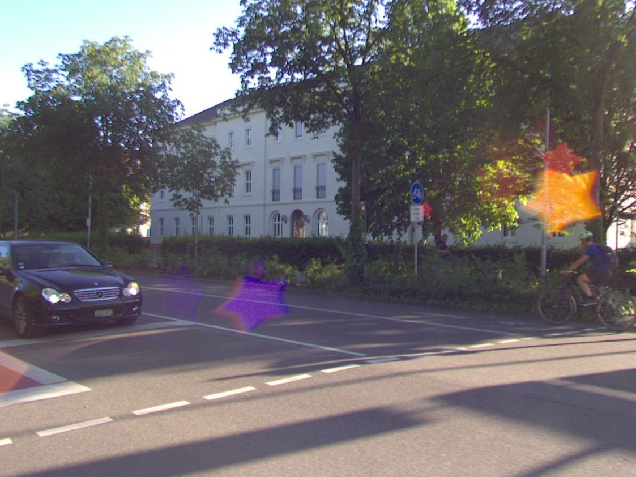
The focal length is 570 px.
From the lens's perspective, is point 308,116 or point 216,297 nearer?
point 216,297

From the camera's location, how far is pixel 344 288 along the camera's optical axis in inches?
645

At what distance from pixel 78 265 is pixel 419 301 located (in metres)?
8.22

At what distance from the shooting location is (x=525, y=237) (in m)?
33.9

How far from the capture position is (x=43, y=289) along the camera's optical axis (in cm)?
816

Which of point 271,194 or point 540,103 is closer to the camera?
point 540,103

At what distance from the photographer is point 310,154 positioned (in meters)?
46.7

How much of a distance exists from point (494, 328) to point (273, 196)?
41.5m

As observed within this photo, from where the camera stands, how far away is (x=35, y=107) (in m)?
25.2

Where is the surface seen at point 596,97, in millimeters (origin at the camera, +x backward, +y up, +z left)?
(-13555, 3349, -6813)

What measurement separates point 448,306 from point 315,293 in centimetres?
461

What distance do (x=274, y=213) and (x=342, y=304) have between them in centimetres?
3677

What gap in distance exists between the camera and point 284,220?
49.1m

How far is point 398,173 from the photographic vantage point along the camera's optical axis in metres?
23.9

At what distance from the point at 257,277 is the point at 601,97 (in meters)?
12.0

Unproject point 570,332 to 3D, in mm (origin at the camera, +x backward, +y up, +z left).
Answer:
(-9523, -1553, -4300)

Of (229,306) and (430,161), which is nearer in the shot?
(229,306)

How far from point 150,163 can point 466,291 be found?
18394 mm

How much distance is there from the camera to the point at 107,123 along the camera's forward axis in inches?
1147

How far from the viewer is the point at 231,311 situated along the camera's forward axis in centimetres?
1179

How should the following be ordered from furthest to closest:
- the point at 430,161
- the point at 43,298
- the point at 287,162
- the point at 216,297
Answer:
the point at 287,162, the point at 430,161, the point at 216,297, the point at 43,298

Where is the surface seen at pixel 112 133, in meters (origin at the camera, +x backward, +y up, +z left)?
(-25.59, 4.59, 9.19)

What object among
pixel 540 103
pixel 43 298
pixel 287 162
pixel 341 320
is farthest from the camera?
pixel 287 162
